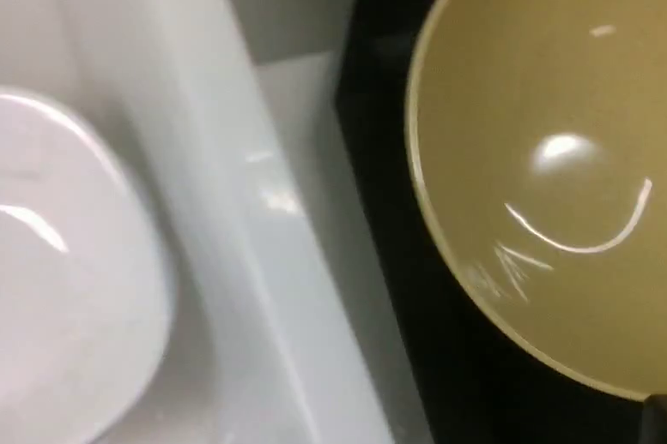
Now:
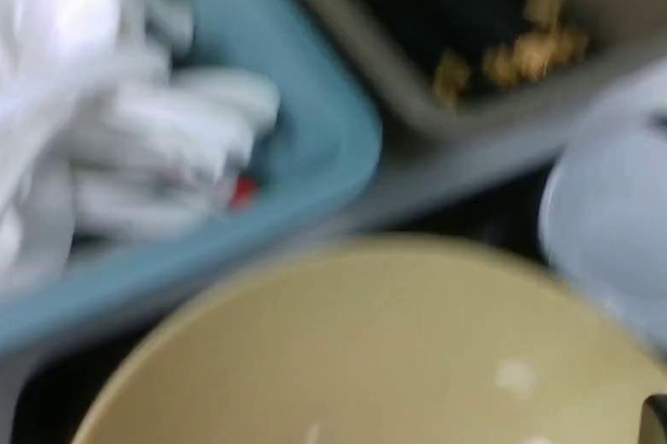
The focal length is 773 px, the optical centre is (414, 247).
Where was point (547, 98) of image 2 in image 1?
out of view
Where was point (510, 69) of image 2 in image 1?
out of view
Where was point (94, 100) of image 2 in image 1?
out of view
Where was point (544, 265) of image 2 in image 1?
out of view
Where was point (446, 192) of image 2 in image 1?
out of view
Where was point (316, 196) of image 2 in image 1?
out of view
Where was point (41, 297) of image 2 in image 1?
out of view
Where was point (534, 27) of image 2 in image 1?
out of view
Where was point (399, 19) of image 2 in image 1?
out of view
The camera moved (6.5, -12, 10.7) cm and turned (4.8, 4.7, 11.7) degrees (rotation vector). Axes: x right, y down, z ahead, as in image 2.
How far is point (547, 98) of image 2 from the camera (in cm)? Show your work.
Match in image 1: out of view, so can't triangulate
Depth by eye ≈ 31.8 cm
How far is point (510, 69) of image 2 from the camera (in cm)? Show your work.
Match in image 1: out of view, so can't triangulate
Depth by eye ≈ 39.4 cm
